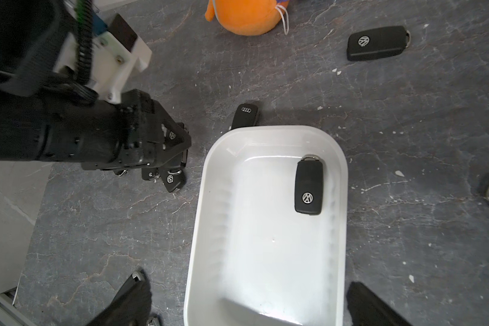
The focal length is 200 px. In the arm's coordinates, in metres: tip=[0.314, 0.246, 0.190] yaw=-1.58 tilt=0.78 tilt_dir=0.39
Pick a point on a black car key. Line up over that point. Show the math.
Black car key: pixel (380, 42)
Going straight down, the gripper lands at: (302, 251)
Error right in the image ≈ 0.109 m
Error up in the image ≈ 0.236 m
Image right, in the arm's axes = (cos(yaw), sin(yaw)) = (cos(-1.58), sin(-1.58)) = (-0.009, -1.000)
Image up, in the arm's axes = (-sin(yaw), cos(yaw)) = (1.000, -0.009)
Move = error right * image right + error up * image up = 0.109 * (-0.009, -1.000) + 0.236 * (1.000, -0.009) = (0.235, -0.111) m
Target = tip + move = (0.314, 0.246) + (0.235, -0.111) = (0.549, 0.135) m
Length of the move = sqrt(0.235^2 + (-0.111)^2) = 0.260 m
Lined up before the move (within 0.02 m)? 0.260 >= 0.02, so no
